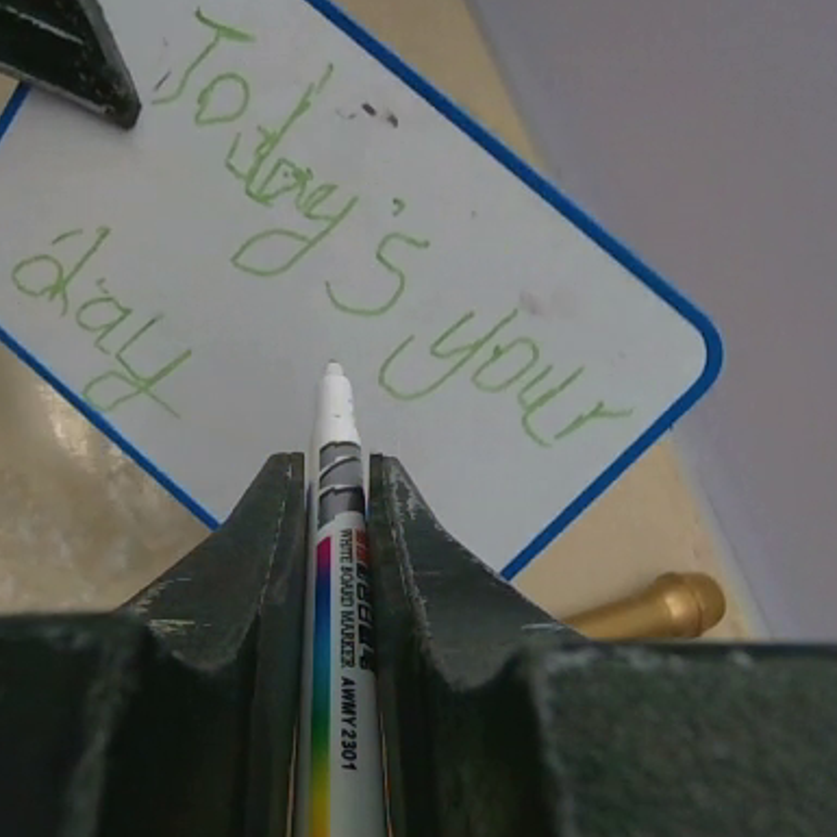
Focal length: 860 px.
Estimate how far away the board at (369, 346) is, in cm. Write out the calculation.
True size: about 25.7 cm
Edges: (94, 117), (572, 515)
Apparent size = sqrt((572 - 94)^2 + (515 - 117)^2) = 622 px
Distance from the camera = focal length * true size / apparent size = 860 * 25.7 / 622 = 35.5 cm
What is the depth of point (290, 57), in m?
0.34
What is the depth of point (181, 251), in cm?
36.5
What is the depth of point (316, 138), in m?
0.34
